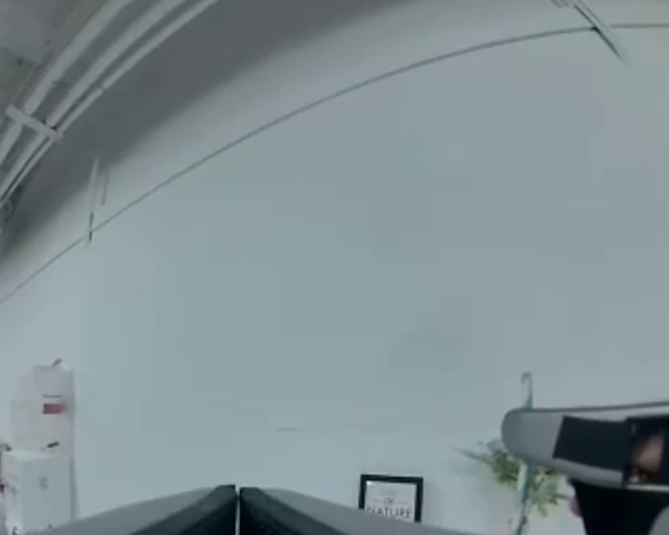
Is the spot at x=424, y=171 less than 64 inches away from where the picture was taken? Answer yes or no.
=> Yes.
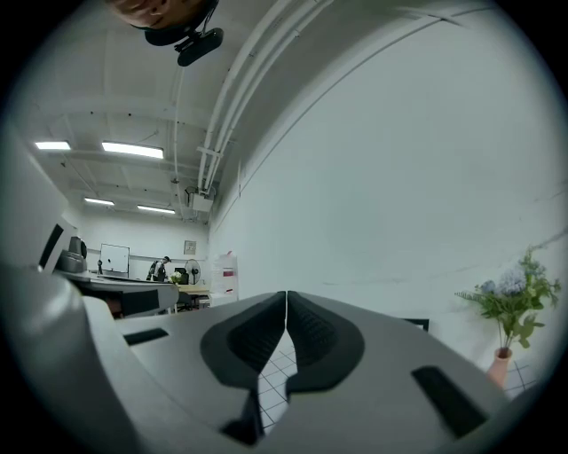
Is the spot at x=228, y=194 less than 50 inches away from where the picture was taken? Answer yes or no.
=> No.
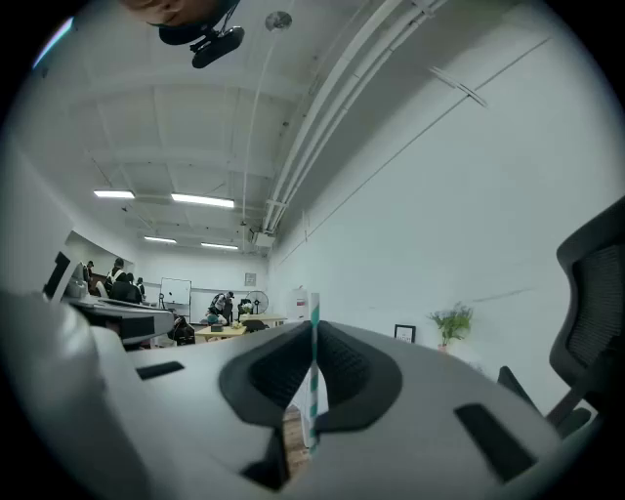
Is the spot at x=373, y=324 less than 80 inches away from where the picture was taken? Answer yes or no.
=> Yes.
